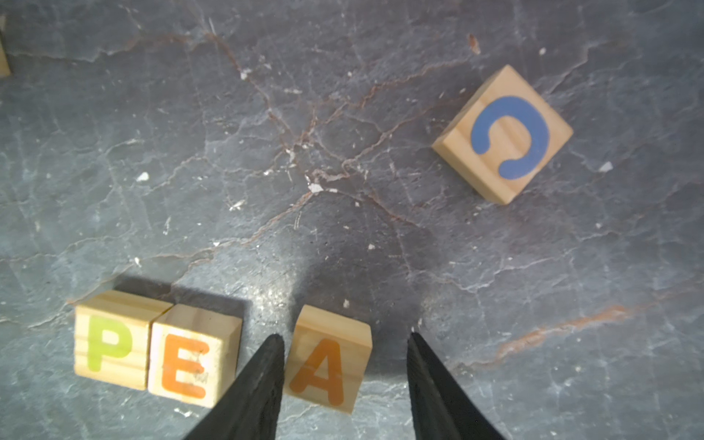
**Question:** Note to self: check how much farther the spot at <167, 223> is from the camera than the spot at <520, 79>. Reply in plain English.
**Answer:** Seen from the camera, the spot at <167, 223> lies further off than the spot at <520, 79> by about 1.1 in.

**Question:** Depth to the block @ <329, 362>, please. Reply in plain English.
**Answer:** Seen from the camera, the block @ <329, 362> lies at a depth of 3.5 in.

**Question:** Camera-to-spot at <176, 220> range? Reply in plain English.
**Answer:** The depth of the spot at <176, 220> is 4.1 in.

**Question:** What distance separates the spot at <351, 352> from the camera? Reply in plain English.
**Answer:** The z-distance from the camera to the spot at <351, 352> is 3.5 in.

